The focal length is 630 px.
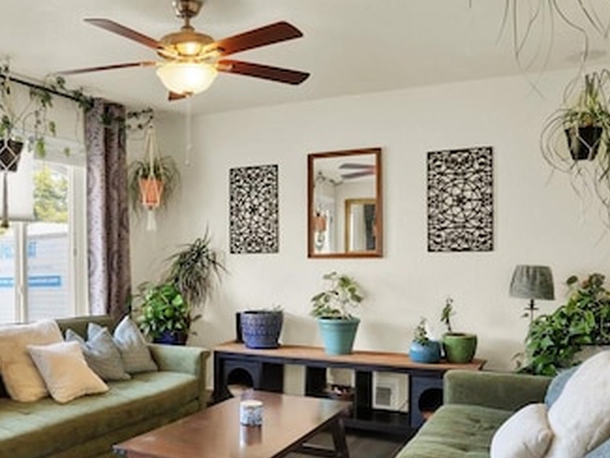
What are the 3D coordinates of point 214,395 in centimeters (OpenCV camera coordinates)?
(-70, 129, 479)

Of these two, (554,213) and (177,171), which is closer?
(554,213)

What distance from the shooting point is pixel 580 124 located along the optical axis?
3.75 meters

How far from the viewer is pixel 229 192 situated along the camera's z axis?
533 centimetres

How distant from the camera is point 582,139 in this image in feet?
12.3

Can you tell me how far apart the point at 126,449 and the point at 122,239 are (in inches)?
107

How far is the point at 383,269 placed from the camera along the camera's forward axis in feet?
15.8

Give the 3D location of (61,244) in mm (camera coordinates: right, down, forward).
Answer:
(-1909, 124, 4735)

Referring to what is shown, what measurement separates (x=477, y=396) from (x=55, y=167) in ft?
11.2

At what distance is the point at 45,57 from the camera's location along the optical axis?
12.5 ft

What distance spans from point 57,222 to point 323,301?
7.06 ft

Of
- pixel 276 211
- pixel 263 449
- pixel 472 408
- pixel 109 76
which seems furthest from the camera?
pixel 276 211

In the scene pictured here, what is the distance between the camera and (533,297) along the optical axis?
402cm

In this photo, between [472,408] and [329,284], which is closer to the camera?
[472,408]

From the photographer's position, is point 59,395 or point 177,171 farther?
point 177,171

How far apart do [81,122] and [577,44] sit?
3414 mm

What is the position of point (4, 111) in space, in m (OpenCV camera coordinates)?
(-2.04, -0.80, 4.11)

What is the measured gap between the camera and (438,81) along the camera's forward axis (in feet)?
15.2

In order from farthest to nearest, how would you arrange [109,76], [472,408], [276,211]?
1. [276,211]
2. [109,76]
3. [472,408]

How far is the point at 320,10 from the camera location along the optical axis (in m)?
3.23

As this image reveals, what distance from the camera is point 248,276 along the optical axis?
17.2 ft

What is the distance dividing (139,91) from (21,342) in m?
2.07

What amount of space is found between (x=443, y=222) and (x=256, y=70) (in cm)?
221
